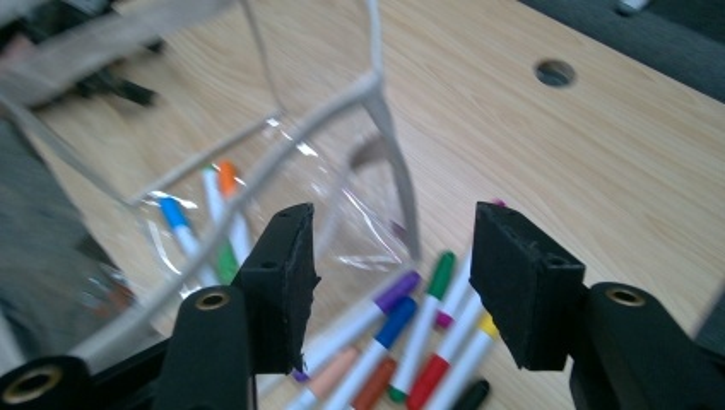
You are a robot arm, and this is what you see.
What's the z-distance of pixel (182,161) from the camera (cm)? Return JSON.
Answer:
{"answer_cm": 41.6}
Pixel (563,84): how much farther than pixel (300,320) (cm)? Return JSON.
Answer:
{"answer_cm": 36.8}
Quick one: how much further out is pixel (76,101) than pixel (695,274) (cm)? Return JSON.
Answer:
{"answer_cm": 12.9}
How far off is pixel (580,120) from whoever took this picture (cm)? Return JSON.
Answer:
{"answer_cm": 42.3}
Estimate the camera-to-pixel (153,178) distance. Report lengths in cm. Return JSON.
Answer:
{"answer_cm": 40.7}
